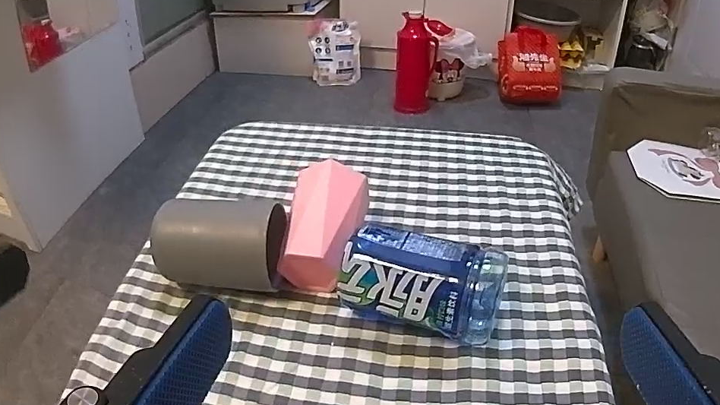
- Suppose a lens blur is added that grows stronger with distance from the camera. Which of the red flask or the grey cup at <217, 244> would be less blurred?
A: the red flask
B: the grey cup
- B: the grey cup
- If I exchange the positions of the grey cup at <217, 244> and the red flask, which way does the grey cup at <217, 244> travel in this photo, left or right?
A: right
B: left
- A: right
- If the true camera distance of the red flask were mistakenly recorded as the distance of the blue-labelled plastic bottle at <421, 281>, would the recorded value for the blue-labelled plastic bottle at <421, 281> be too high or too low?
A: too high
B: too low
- A: too high
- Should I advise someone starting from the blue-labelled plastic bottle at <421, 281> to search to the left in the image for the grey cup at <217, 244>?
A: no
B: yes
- B: yes
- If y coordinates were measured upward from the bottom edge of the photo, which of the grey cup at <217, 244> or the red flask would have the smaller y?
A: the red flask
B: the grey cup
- B: the grey cup
